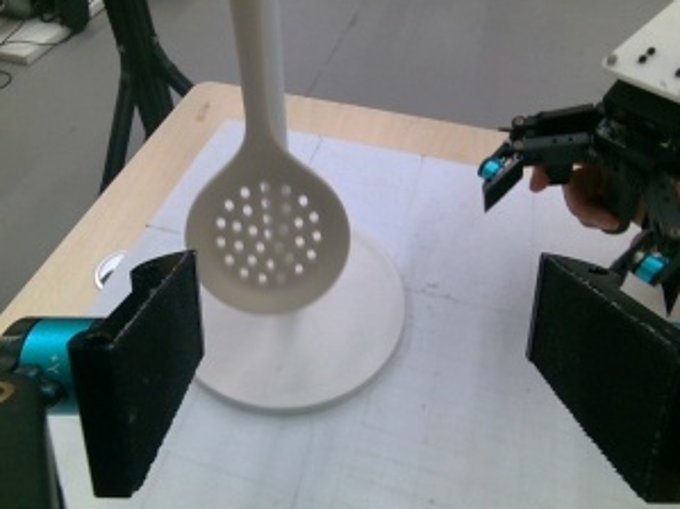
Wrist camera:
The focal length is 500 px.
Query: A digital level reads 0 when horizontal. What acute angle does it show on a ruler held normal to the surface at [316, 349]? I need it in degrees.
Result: 89 degrees
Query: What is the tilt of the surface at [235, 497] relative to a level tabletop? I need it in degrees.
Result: 0 degrees
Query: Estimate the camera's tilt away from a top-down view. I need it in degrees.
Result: 40 degrees
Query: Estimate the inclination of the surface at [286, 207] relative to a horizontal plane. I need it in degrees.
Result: 61 degrees
